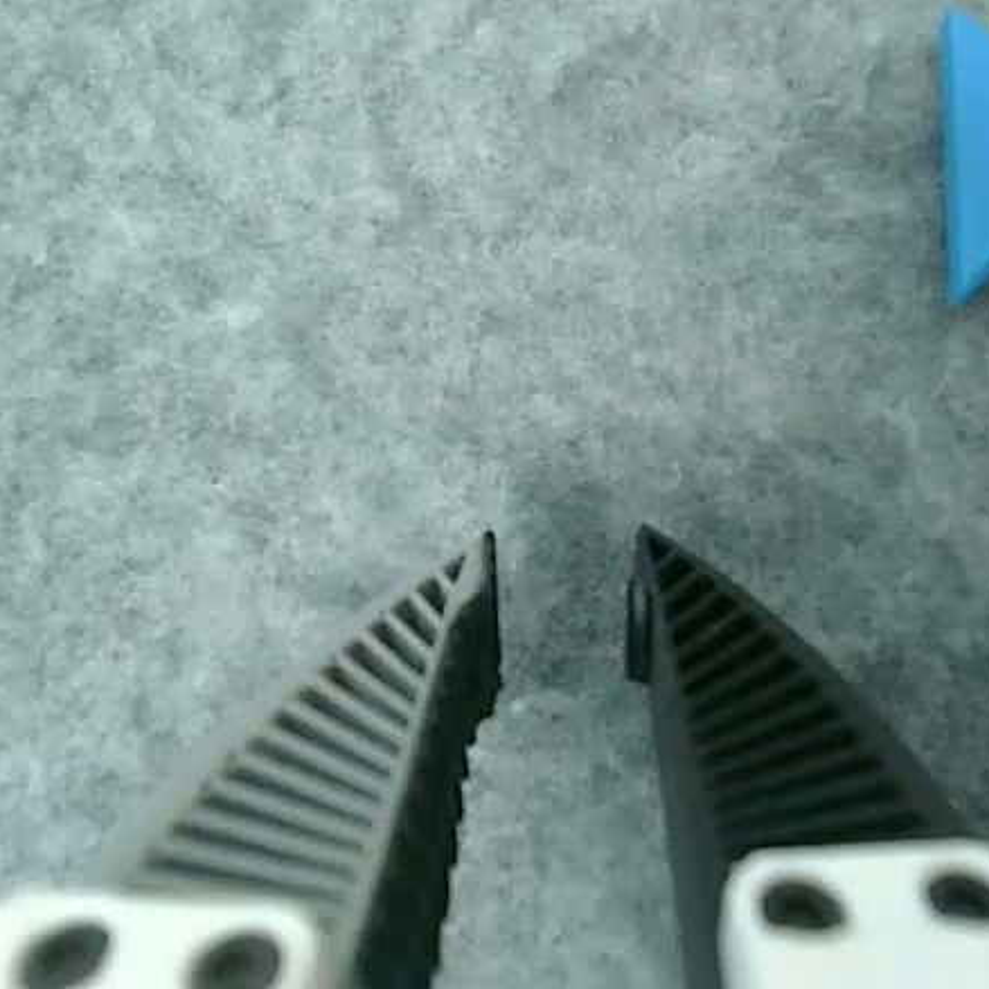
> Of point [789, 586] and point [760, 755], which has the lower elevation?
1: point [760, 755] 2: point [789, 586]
2: point [789, 586]
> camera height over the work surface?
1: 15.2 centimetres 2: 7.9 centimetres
1: 15.2 centimetres
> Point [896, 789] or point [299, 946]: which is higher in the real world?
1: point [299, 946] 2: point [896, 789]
1: point [299, 946]
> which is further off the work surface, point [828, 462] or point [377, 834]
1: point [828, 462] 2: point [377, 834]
2: point [377, 834]
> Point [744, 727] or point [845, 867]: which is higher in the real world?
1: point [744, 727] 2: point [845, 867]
2: point [845, 867]
